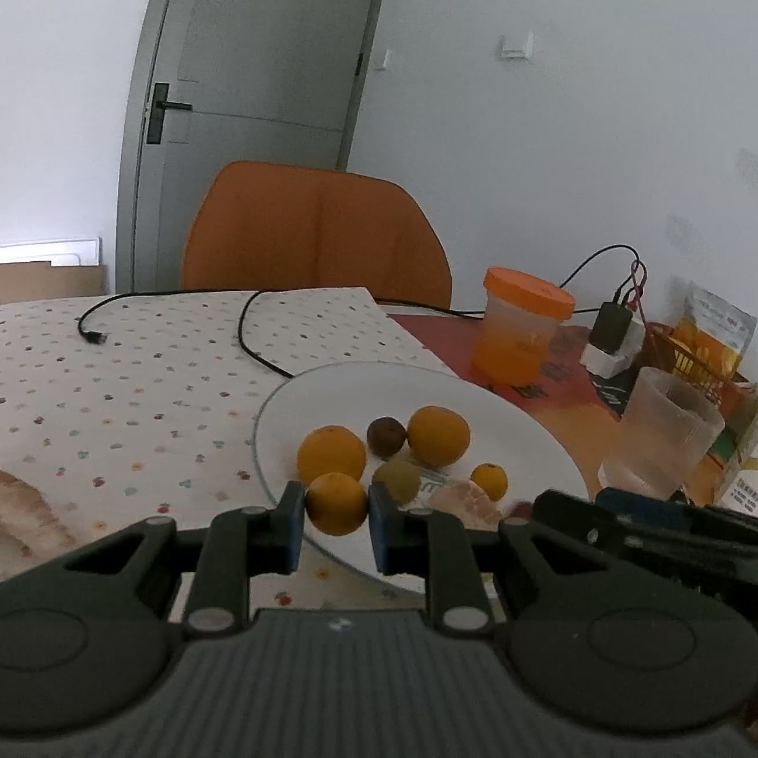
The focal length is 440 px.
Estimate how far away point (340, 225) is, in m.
0.735
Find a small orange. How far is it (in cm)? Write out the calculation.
Pixel: (334, 502)
Opposite edges: (337, 473), (337, 536)
Apparent size = 536 - 473 = 63 px
Actual size ≈ 2.1 cm
Distance = focal length × actual size / apparent size = 440 × 2.1 / 63 = 14.7 cm
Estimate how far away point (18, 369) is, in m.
0.291
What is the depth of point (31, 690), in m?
0.035
